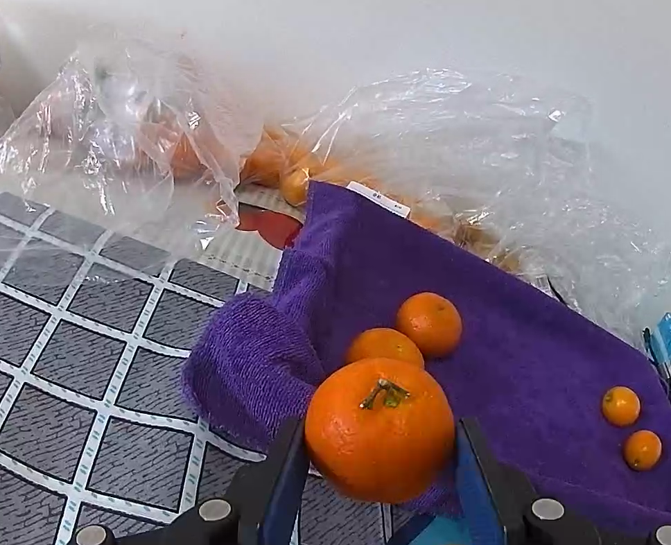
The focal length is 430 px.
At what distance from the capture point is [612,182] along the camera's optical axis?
0.431 meters

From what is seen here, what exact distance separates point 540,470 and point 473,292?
0.511ft

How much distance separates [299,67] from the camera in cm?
39.3

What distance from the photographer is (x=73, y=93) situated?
23.1cm

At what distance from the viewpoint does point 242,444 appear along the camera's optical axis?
0.538 feet

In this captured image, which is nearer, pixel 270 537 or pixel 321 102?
pixel 270 537

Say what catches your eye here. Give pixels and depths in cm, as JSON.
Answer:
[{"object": "purple towel", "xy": [498, 338], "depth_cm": 30.7}, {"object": "large mandarin", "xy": [380, 428], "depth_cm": 9.6}]

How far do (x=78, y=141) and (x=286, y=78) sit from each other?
0.232 m

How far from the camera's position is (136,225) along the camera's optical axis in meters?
0.226

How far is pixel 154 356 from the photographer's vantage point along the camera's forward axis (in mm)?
178

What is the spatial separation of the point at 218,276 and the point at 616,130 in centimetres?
45.7

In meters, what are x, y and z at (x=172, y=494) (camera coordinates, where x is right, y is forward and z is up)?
(-0.060, 0.130, -0.077)

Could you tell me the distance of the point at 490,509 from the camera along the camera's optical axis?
71 mm

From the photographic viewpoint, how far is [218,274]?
0.234 meters

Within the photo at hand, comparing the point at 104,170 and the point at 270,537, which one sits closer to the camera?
the point at 270,537

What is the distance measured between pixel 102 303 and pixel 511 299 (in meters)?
0.297

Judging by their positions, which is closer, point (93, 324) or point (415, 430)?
point (415, 430)

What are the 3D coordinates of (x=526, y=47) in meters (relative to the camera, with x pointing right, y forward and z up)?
(0.189, 0.369, 0.242)
